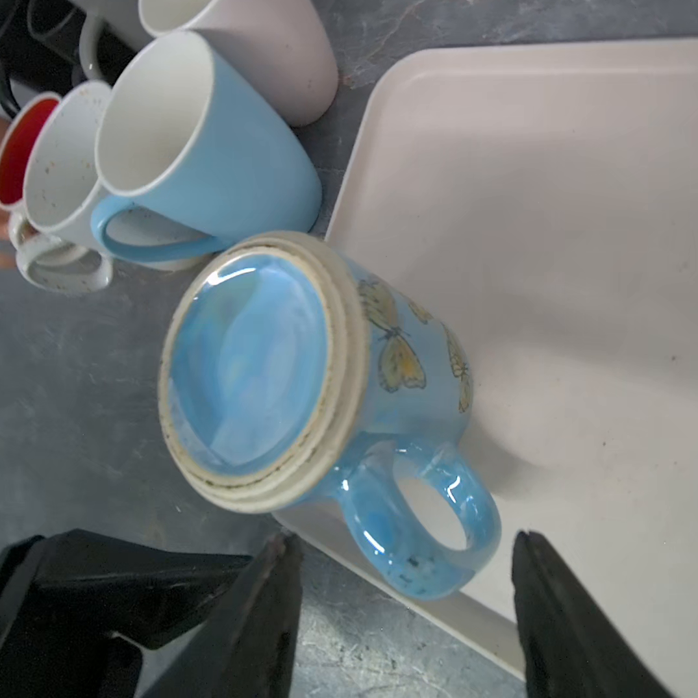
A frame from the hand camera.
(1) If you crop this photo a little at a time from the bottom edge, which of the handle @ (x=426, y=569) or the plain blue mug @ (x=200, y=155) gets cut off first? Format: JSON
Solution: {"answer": "the handle"}
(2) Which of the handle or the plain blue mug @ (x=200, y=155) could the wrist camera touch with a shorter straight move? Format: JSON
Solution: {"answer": "the handle"}
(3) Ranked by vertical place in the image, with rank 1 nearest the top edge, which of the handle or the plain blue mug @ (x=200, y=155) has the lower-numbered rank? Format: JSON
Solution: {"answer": "the plain blue mug"}
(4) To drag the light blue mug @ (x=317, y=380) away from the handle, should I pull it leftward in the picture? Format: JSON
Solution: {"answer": "yes"}
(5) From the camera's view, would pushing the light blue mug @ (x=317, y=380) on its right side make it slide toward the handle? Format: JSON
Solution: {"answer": "no"}
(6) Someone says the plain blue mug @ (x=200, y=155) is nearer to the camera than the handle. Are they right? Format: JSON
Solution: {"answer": "no"}
